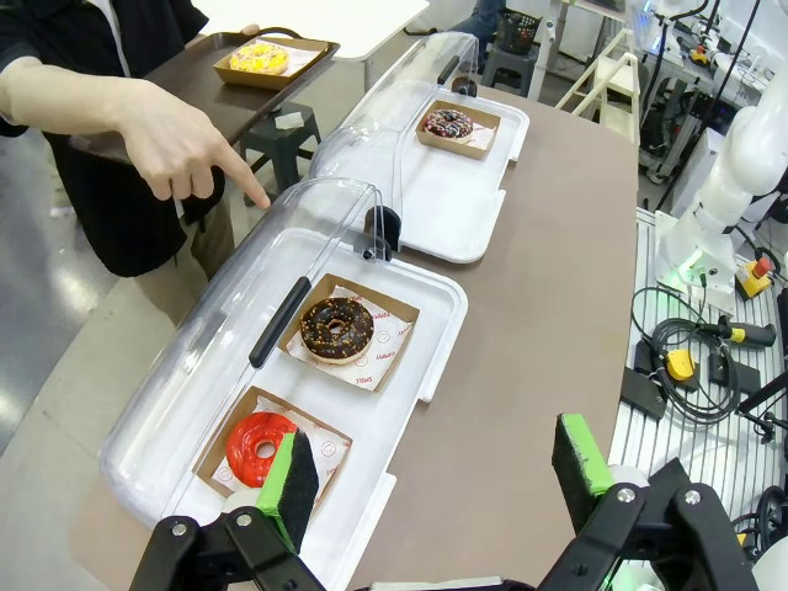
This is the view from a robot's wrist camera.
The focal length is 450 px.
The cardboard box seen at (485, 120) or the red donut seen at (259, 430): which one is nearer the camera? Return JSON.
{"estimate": "red donut"}

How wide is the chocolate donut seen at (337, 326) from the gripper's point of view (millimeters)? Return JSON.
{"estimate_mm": 93}

